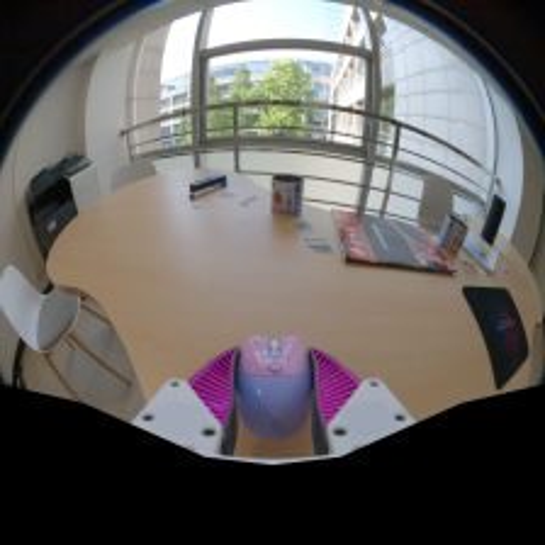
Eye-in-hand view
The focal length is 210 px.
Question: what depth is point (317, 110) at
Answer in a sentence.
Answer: The camera sees point (317, 110) at a depth of 50.3 inches.

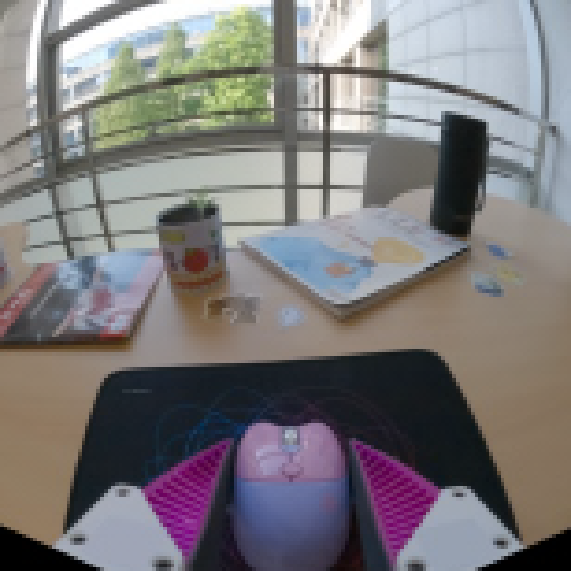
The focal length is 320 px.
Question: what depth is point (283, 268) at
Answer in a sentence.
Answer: The camera sees point (283, 268) at a depth of 15.1 inches.

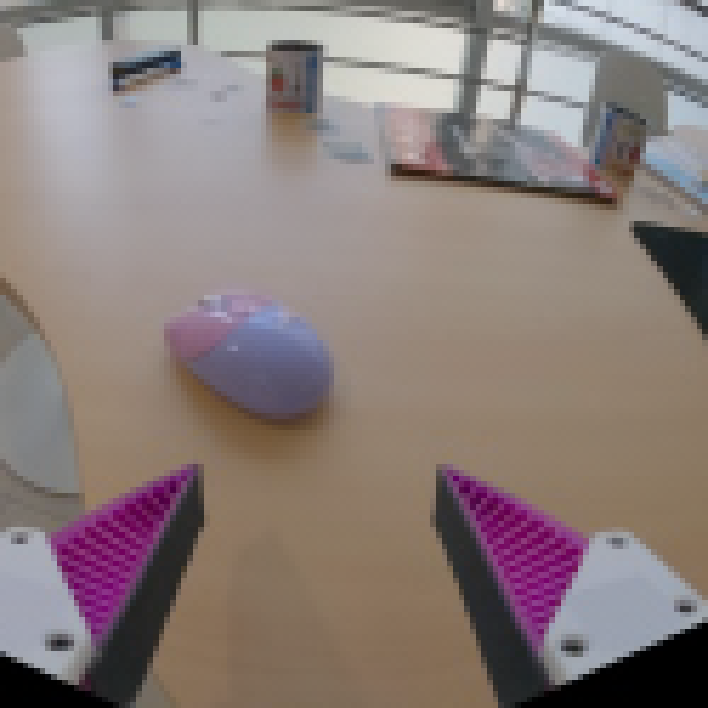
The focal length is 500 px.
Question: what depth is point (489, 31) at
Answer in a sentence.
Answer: The camera sees point (489, 31) at a depth of 60.8 inches.

